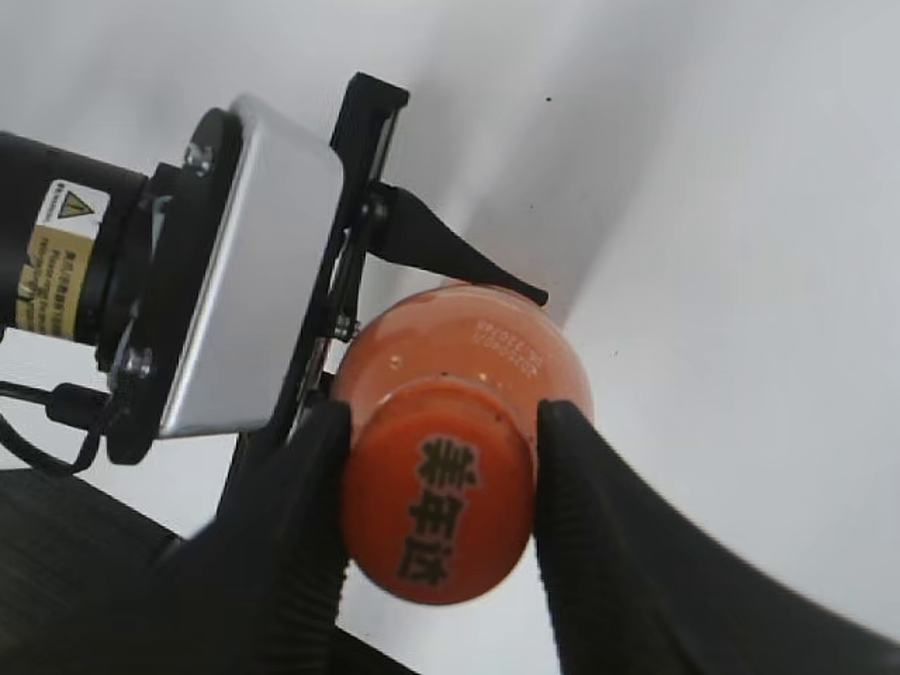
Out of the label at (73, 210) and the orange cap at (439, 474), closest to the camera is the orange cap.
The true length of the label at (73, 210), not its pixel size, is 4.4 centimeters.
The real width of the orange cap at (439, 474) is roughly 2.8 centimeters.
Between the orange cap at (439, 474) and the label at (73, 210), the distance is 14.7 centimeters.
